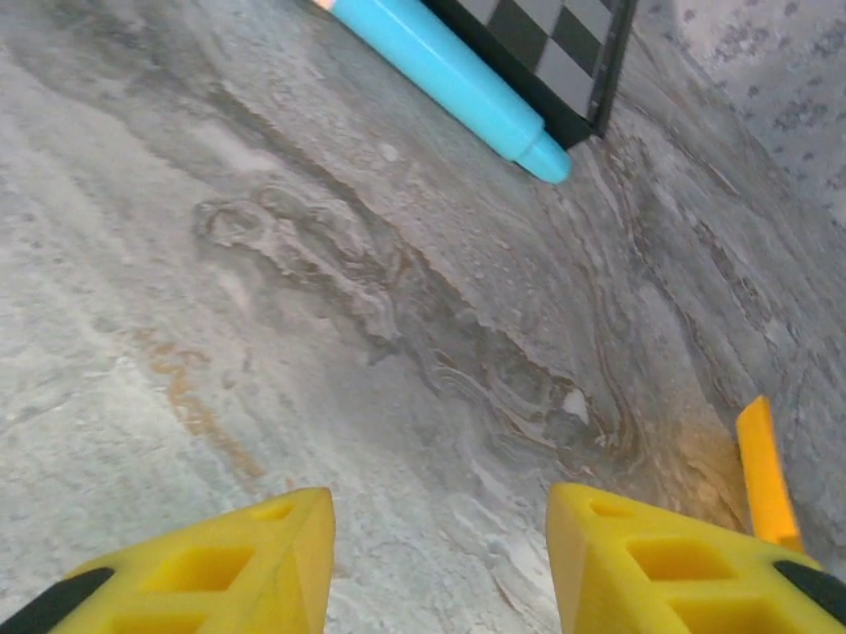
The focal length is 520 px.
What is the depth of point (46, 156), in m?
0.190
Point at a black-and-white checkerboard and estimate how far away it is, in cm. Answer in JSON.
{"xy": [562, 40], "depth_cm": 32.6}
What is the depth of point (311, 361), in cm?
22.4
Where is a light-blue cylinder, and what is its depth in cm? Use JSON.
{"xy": [450, 82], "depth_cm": 28.3}
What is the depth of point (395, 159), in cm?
28.0
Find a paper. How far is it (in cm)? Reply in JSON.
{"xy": [764, 465], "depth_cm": 34.7}
